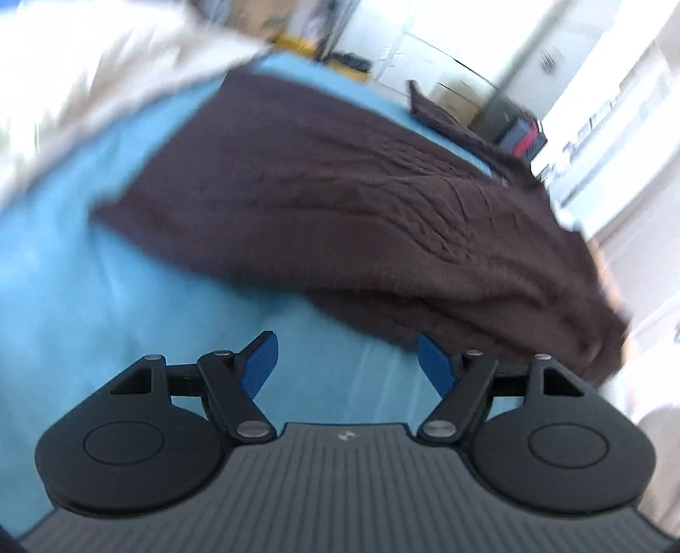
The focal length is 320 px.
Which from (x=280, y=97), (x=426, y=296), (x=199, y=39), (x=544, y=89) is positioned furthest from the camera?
(x=544, y=89)

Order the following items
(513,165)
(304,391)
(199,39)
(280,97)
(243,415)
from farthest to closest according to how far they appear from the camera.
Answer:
(513,165) > (199,39) > (280,97) > (304,391) > (243,415)

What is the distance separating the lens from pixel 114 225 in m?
0.16

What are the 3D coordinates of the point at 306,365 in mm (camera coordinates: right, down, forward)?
(-24, 57, 177)

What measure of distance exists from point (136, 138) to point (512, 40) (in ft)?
6.55

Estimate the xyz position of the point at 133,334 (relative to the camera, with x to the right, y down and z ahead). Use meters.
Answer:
(-0.111, 0.035, 0.136)

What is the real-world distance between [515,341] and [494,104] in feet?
6.24

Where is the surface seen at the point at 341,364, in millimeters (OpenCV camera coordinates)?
(-4, 59, 186)

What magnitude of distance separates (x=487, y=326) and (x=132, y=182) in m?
0.30

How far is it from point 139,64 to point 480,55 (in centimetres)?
182.4

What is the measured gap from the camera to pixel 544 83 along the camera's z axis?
124.9cm

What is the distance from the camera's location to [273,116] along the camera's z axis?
0.30 metres

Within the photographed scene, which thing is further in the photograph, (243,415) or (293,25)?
(293,25)

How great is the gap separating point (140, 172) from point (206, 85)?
0.19m

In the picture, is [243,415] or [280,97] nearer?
[243,415]

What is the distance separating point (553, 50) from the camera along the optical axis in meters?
1.20

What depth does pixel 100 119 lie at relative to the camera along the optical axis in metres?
0.20

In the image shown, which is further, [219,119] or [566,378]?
[219,119]

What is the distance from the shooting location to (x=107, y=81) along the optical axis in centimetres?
23.4

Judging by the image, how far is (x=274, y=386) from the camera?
16.2cm

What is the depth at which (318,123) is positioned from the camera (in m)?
0.33

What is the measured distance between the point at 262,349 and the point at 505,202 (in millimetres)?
386

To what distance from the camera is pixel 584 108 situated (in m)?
1.00
